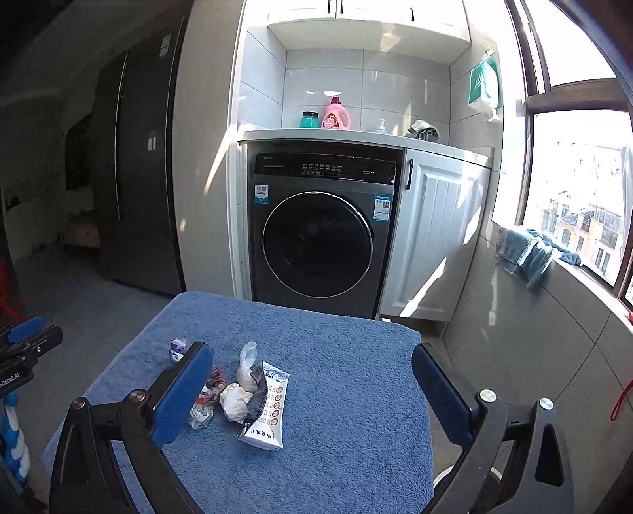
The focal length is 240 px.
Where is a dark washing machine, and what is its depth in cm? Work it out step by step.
Location: (321, 211)
Edges: (250, 224), (389, 240)
Size in the image = sqrt((389 - 250)**2 + (240 - 224)**2) = 140 px
True size ~ 60.8 cm
Depth = focal length * true size / size in the image = 240 * 60.8 / 140 = 104.2 cm
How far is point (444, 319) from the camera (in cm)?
111.7
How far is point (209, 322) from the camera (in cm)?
49.7
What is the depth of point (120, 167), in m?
1.024
